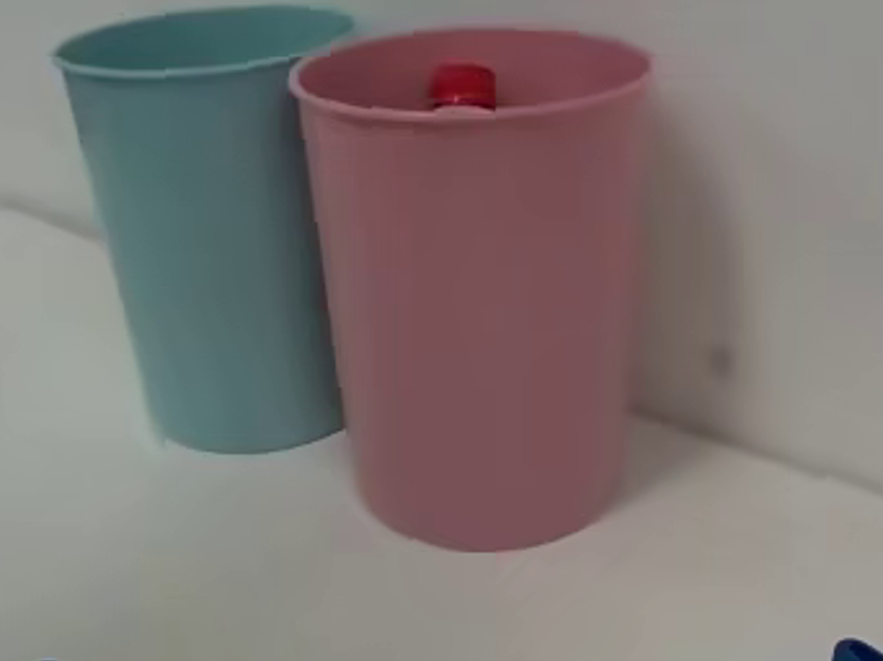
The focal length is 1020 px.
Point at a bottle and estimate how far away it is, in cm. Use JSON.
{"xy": [468, 86], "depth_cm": 51.7}
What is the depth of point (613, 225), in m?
0.441
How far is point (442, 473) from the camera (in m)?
0.484
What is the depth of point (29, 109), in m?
0.858
